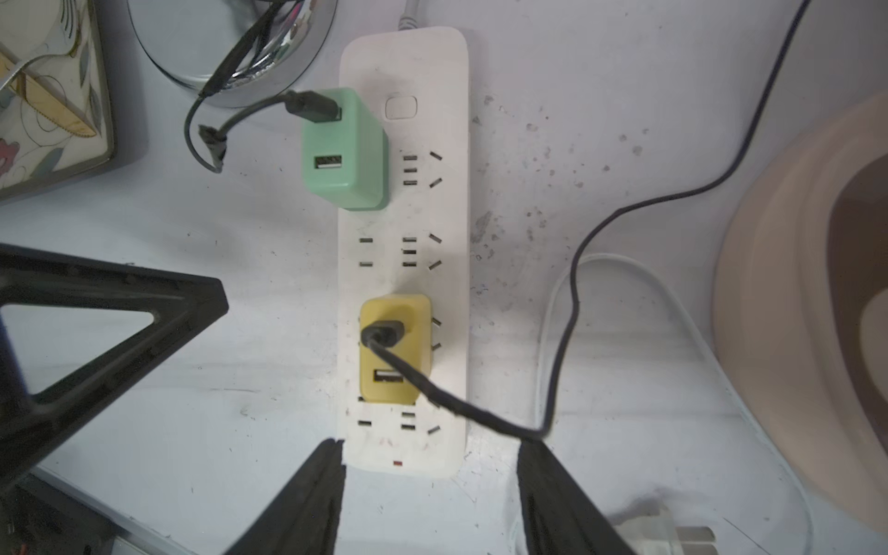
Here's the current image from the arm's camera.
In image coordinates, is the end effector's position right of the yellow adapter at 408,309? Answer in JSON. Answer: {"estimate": true}
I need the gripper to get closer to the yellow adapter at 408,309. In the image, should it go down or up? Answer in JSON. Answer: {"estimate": "up"}
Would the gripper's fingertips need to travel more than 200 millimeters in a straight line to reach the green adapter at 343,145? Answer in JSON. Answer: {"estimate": false}
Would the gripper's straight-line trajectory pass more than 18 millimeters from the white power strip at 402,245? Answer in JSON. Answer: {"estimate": true}
